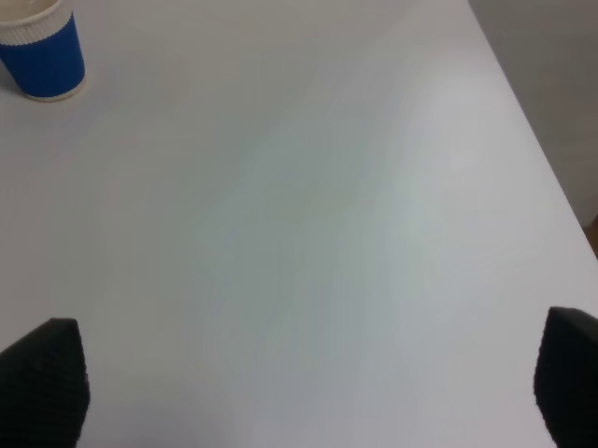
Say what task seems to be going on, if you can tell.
unclear, perhaps reaching for a cup
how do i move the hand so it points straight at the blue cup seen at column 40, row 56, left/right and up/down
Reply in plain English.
Go 21.3 cm to the left and 2.6 cm up.
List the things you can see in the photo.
blue cup, white table, black gripper fingers
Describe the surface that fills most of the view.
a smooth white tabletop
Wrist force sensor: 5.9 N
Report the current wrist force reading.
The wrist force sensor reads 5.9 N.
